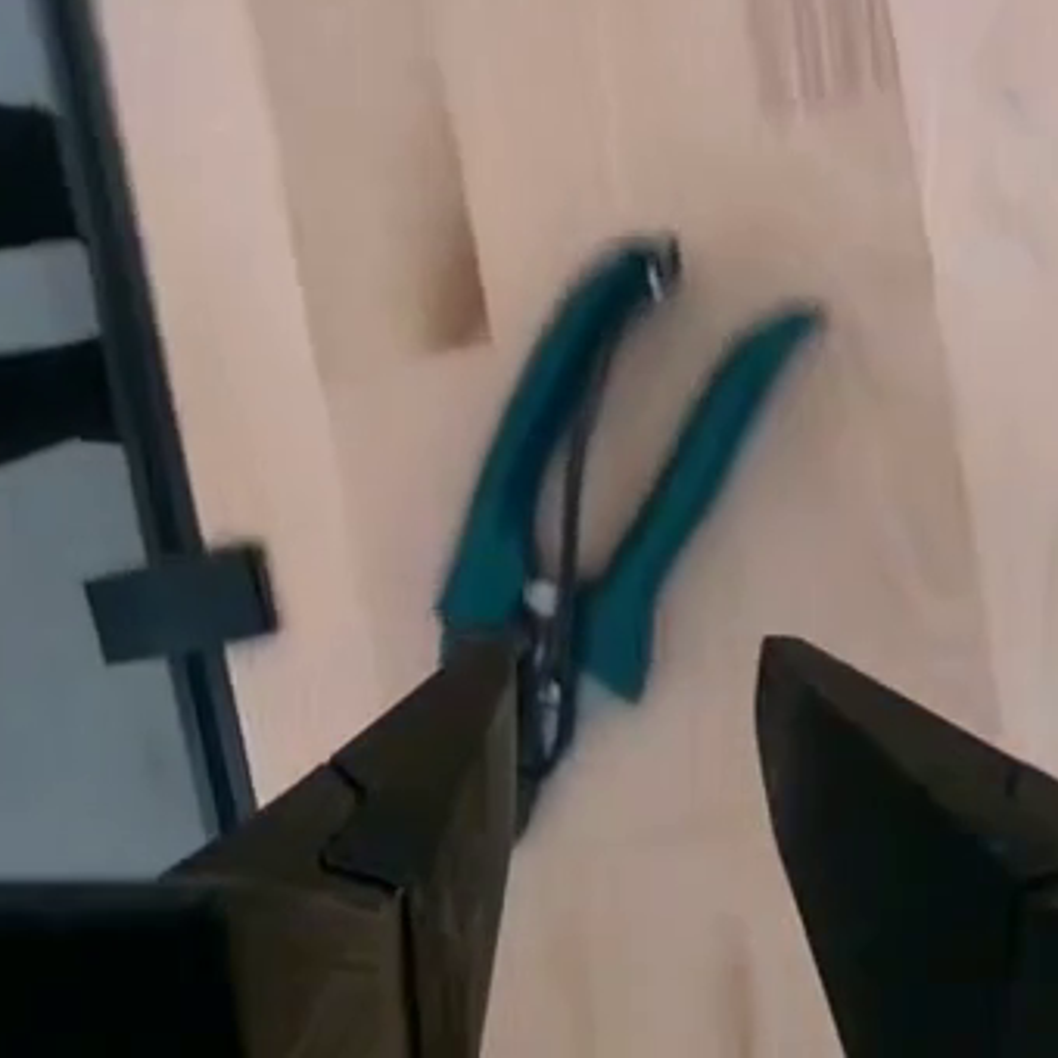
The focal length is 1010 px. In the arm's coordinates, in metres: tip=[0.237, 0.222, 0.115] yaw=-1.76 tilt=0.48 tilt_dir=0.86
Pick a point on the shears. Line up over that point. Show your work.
Shears: at (689, 483)
Going straight down, the gripper lands at: (805, 535)
Offset right in the picture ≈ -0.020 m
Offset up in the picture ≈ 0.011 m
Picture right, in the arm's axes = (cos(yaw), sin(yaw)) = (cos(-1.76), sin(-1.76)) = (-0.188, -0.982)
Picture up, in the arm's axes = (-sin(yaw), cos(yaw)) = (0.982, -0.188)
Move = offset right * picture right + offset up * picture up = -0.020 * (-0.188, -0.982) + 0.011 * (0.982, -0.188) = (0.015, 0.018) m
New position = tip + move = (0.237, 0.222) + (0.015, 0.018) = (0.252, 0.240) m
Length of the move = sqrt(0.015^2 + 0.018^2) = 0.023 m
Already lined up (within 0.02 m)? 0.023 >= 0.02, so no
